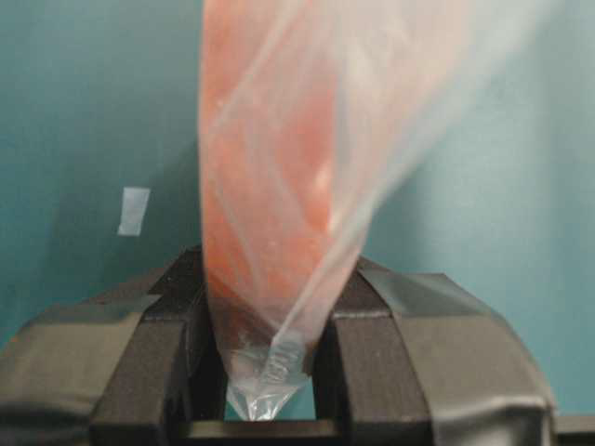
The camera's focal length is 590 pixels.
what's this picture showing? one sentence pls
A gripper's two dark fingers are at a clear plastic bag with something orange in it, over a teal surface.
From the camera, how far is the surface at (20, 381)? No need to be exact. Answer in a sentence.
It's 3in away.
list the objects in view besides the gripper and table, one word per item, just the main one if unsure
Bag
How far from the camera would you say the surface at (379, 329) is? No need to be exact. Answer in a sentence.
That's 3in.
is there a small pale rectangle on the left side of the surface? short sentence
Yes, there's a small pale rectangle on the left.
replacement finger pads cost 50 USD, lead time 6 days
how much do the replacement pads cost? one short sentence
The replacement finger pads cost 50 USD.
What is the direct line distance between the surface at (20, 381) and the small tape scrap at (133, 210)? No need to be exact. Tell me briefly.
Close to 3in.
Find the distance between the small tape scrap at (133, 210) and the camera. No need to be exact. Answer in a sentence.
That's 6in.
